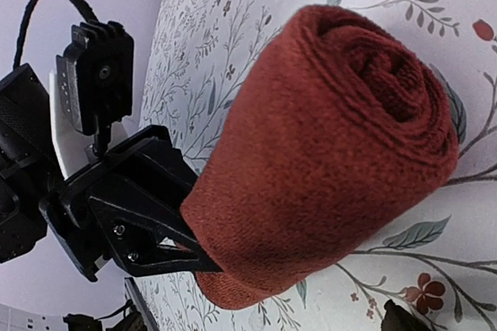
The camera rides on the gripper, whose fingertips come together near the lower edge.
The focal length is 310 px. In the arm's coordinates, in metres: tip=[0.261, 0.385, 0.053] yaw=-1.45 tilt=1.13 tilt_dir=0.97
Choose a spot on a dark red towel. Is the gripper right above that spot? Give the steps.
Dark red towel: pixel (338, 138)
Going straight down, the gripper lands at: (355, 305)
Error right in the image: about 0.043 m (measured parallel to the ground, though from here the point appears left of the landing spot)
Error up in the image: about 0.052 m
Image right, in the arm's axes = (cos(yaw), sin(yaw)) = (cos(-1.45), sin(-1.45)) = (0.121, -0.993)
Image up, in the arm's axes = (-sin(yaw), cos(yaw)) = (0.993, 0.121)
Move = error right * image right + error up * image up = 0.043 * (0.121, -0.993) + 0.052 * (0.993, 0.121) = (0.057, -0.036) m
Goal = tip + move = (0.261, 0.385) + (0.057, -0.036) = (0.318, 0.349) m
Length of the move = sqrt(0.057^2 + (-0.036)^2) = 0.067 m
Lined up (within 0.02 m)? 0.067 >= 0.02, so no
